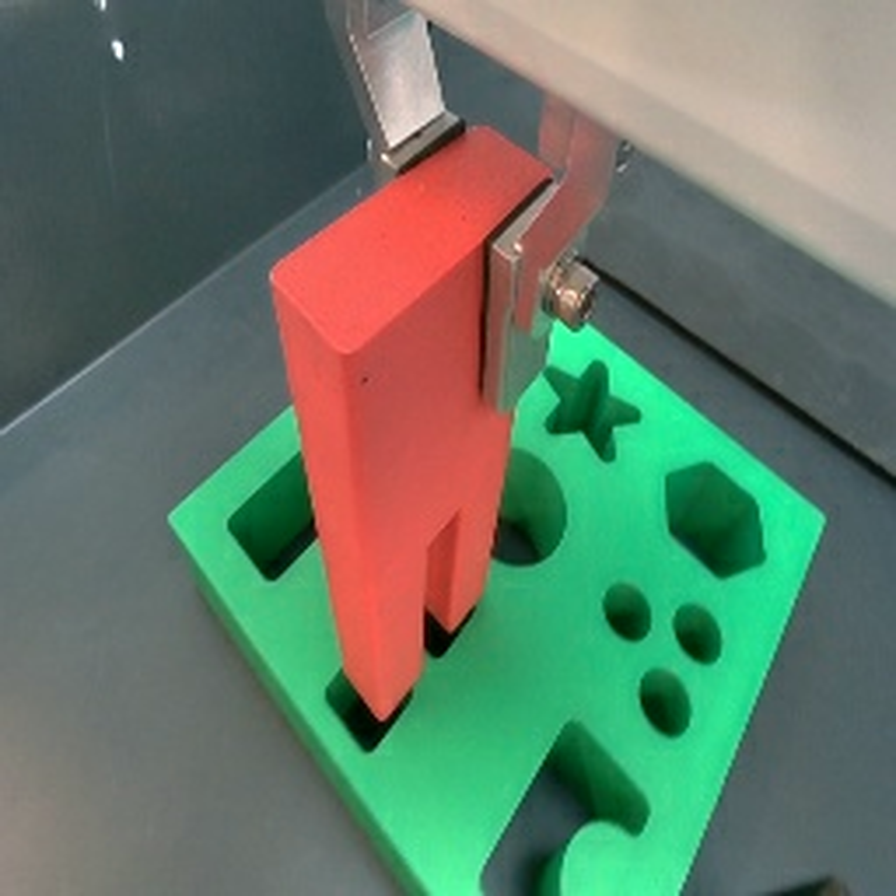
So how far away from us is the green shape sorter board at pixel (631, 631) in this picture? about 26 cm
